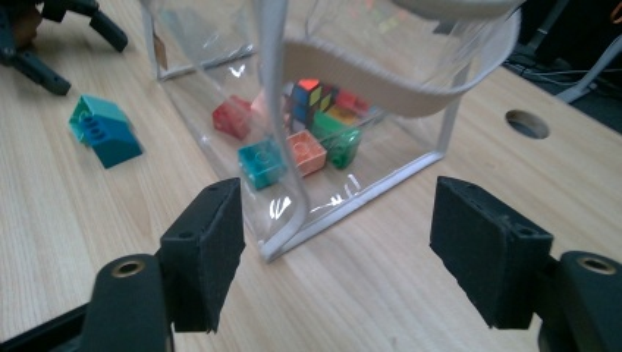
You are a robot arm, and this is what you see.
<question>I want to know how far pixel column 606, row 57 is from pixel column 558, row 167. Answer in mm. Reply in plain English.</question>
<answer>Going straight from pixel column 606, row 57 to pixel column 558, row 167 covers 1679 millimeters.</answer>
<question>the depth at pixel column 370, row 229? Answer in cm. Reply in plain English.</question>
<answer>In this image, the depth of pixel column 370, row 229 is roughly 25.6 centimeters.</answer>
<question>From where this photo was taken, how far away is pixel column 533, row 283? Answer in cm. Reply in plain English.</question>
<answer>The distance from the camera to pixel column 533, row 283 is 6.7 centimeters.</answer>
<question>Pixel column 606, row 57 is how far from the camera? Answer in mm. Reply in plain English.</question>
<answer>From the viewpoint of this photo, pixel column 606, row 57 is 1465 millimeters away.</answer>
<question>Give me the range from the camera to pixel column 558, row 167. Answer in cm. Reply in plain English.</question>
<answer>The distance between the lens and pixel column 558, row 167 is 32.4 centimeters.</answer>
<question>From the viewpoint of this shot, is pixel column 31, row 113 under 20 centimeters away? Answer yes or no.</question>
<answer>No.</answer>
